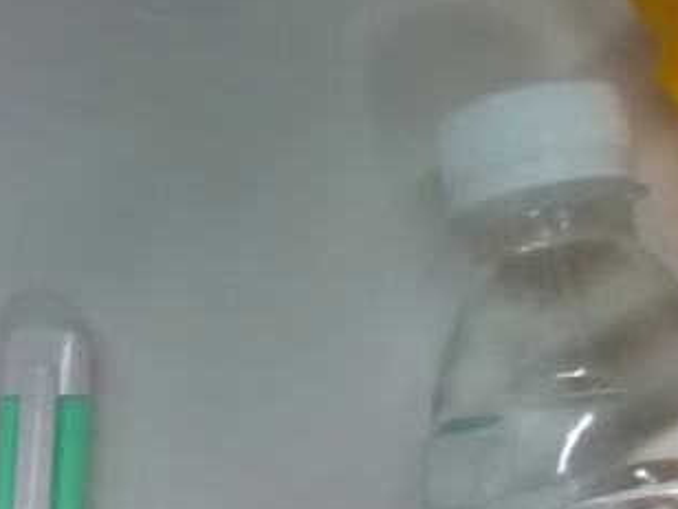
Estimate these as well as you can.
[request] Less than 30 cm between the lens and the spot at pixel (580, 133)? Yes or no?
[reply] yes
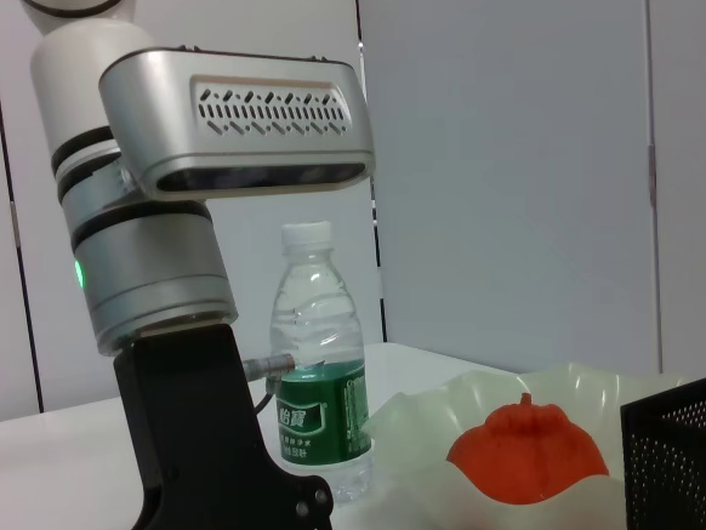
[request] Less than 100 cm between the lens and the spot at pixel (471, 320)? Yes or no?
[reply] yes
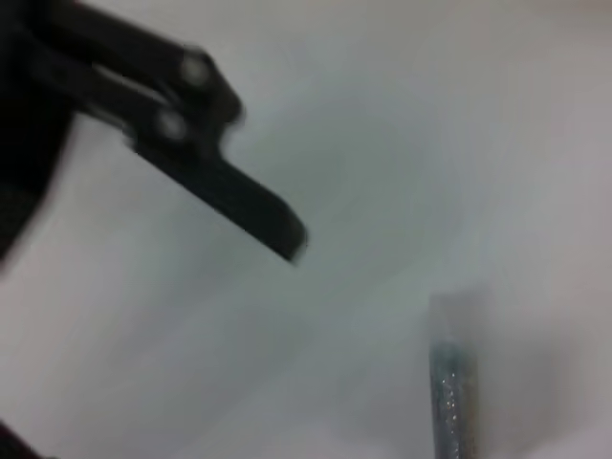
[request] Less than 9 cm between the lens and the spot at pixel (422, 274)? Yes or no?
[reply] no
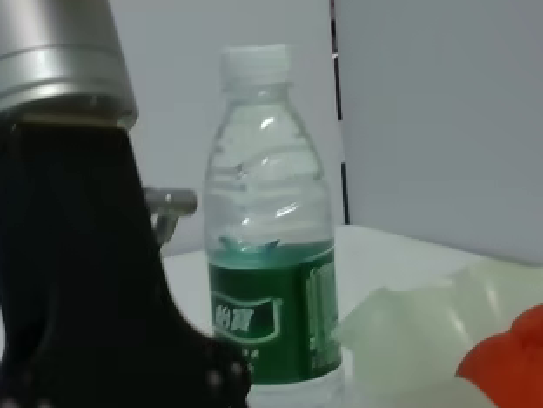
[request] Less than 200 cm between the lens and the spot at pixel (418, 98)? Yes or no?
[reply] yes
